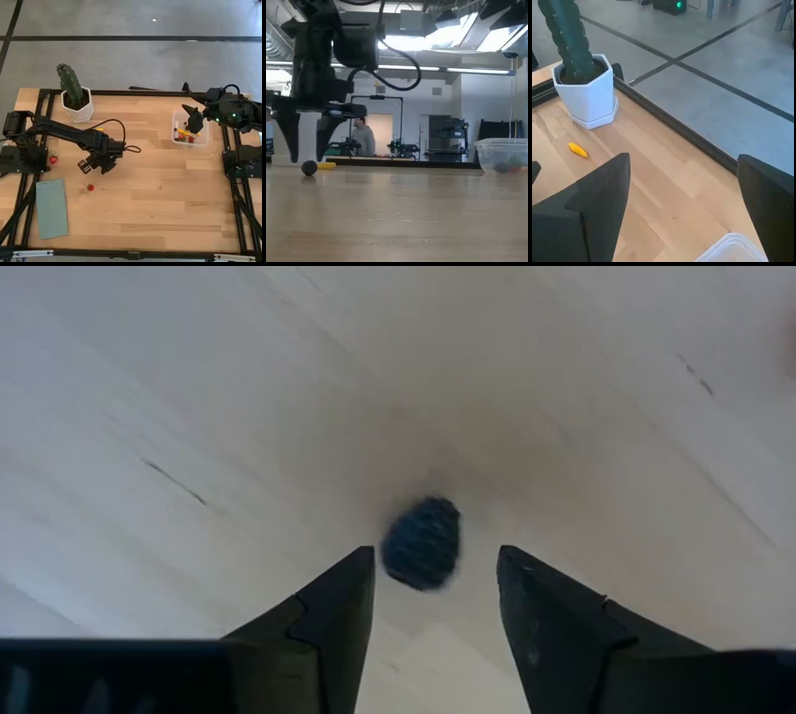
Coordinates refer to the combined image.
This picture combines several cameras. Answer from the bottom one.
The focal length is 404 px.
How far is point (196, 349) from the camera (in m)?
0.119
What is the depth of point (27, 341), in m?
0.119
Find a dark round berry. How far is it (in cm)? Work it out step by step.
Location: (421, 542)
Opposite edges: (419, 499), (419, 589)
Size in pixels = 589 - 499 = 90 px
Physical size ≈ 2.9 cm
Distance from the camera = focal length × physical size / size in pixels = 404 × 2.9 / 90 = 13.0 cm
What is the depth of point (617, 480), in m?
0.128
